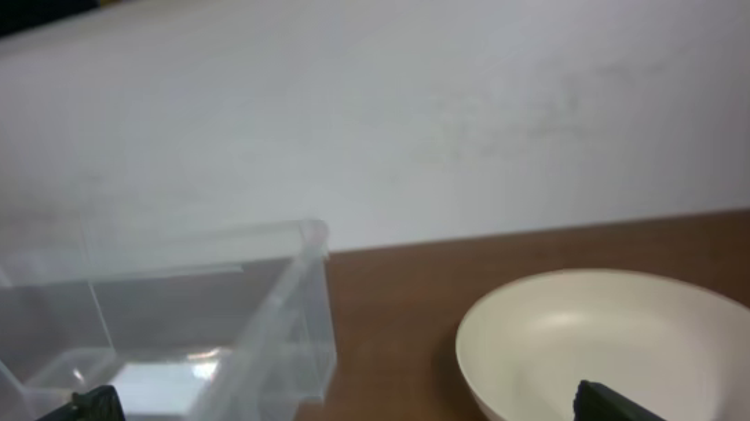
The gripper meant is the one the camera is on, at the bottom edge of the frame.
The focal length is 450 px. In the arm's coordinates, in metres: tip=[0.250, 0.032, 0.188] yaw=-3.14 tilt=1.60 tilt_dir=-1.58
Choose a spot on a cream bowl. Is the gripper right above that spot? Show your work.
Cream bowl: at (618, 350)
Spot straight below the gripper: below the picture
Offset right in the picture ≈ 0.193 m
Offset up in the picture ≈ 0.230 m
Picture right, in the arm's axes = (cos(yaw), sin(yaw)) = (cos(-3.14), sin(-3.14)) = (-1.000, -0.002)
Picture up, in the arm's axes = (-sin(yaw), cos(yaw)) = (0.002, -1.000)
Move = offset right × picture right + offset up × picture up = 0.193 × (-1.000, -0.002) + 0.230 × (0.002, -1.000) = (-0.193, -0.230) m
New position = tip + move = (0.250, 0.032) + (-0.193, -0.230) = (0.057, -0.198) m
Distance to move = √((-0.193)² + (-0.230)²) = 0.300 m
Lined up (within 0.02 m)? 0.300 ≥ 0.02, so no
